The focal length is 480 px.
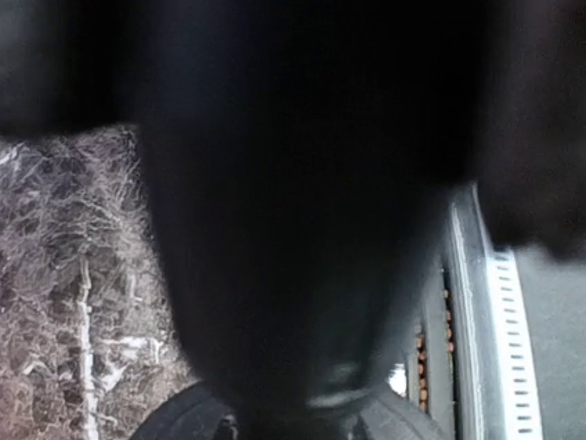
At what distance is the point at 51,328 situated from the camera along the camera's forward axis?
0.921ft

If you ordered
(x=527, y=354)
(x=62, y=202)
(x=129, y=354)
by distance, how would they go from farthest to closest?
1. (x=527, y=354)
2. (x=62, y=202)
3. (x=129, y=354)

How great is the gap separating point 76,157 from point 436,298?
0.319 m

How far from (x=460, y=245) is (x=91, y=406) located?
0.330m

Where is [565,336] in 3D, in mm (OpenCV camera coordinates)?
(258, 114, 391)

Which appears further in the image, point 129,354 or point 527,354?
point 527,354

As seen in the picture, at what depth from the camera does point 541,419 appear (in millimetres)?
336

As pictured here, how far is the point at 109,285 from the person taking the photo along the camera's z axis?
0.310 m

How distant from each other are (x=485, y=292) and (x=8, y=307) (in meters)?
0.379

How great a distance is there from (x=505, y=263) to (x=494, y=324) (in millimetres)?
71

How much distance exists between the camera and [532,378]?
35.7 cm

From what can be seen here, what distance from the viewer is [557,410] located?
343 mm

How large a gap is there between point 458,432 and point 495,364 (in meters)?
0.069

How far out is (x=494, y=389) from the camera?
342 mm

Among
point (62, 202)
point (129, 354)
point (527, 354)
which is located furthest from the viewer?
point (527, 354)

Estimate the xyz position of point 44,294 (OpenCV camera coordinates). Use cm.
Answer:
(-16.8, 5.3, 29.2)

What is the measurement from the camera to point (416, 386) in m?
0.335

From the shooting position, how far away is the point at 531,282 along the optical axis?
417mm

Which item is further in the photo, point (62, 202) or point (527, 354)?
point (527, 354)

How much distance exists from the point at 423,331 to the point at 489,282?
90 mm

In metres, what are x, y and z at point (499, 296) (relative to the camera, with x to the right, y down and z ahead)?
(0.185, 0.071, 0.396)

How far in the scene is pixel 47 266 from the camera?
0.303 metres
